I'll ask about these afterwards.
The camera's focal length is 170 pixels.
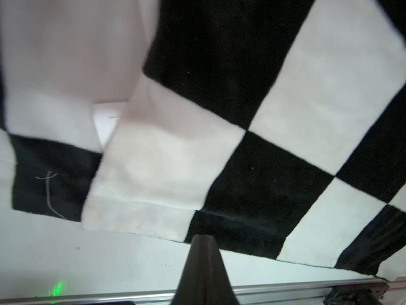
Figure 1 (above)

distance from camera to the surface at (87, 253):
18.4 centimetres
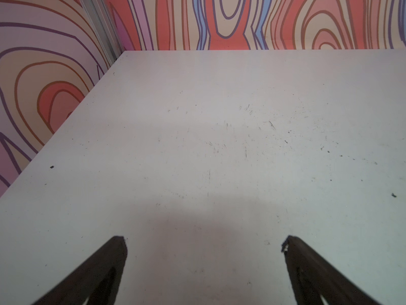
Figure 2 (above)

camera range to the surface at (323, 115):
23.0 centimetres
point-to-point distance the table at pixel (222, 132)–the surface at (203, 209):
9.9 centimetres
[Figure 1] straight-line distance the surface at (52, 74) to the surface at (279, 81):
17.9 centimetres
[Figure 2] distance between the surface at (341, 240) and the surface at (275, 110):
16.0 centimetres
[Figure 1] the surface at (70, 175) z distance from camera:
14.7 centimetres
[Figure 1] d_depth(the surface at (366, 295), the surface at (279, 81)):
24.5 centimetres
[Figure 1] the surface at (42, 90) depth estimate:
11.9 centimetres
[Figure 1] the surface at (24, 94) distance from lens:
11.8 centimetres
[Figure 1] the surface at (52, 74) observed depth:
11.8 centimetres
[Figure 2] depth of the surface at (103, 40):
38.8 centimetres
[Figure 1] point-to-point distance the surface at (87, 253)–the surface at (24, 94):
15.4 centimetres
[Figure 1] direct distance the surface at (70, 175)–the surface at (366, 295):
62.6 centimetres
